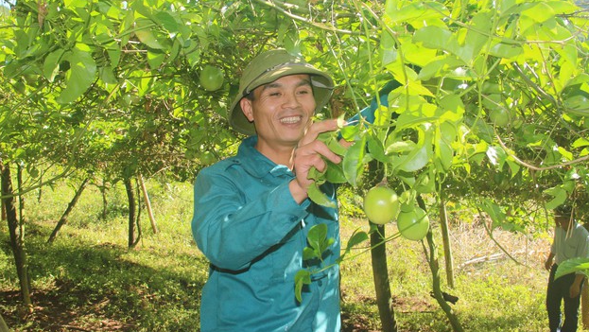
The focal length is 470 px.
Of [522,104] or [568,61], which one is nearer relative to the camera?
[568,61]

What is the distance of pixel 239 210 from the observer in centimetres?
117

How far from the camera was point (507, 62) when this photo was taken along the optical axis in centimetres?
92

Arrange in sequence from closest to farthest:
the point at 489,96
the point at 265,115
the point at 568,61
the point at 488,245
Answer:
the point at 568,61 → the point at 489,96 → the point at 265,115 → the point at 488,245

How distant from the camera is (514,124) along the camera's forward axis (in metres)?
1.39

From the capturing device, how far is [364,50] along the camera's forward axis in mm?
1493

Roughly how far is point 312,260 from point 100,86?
1506 millimetres

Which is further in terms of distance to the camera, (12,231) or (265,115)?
(12,231)

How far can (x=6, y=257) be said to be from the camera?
753 cm

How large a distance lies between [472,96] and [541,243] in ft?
31.1

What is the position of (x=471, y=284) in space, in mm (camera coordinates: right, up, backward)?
(2801, -1874, -7655)

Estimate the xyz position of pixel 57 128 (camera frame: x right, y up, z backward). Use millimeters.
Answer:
(-1780, 283, -3500)

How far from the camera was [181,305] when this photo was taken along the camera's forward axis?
21.1 ft

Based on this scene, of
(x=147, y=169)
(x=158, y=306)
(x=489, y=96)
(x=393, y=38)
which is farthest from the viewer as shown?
(x=158, y=306)

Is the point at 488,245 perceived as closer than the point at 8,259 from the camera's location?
No

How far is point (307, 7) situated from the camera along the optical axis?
1223 mm

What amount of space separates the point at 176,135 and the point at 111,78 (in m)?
2.23

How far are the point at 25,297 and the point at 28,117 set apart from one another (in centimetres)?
383

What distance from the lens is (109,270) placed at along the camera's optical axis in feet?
25.2

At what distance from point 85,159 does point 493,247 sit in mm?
7559

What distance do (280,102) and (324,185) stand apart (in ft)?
1.11

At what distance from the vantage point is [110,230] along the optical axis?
1138 cm

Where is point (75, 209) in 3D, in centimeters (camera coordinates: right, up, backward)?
(-573, -114, -1222)
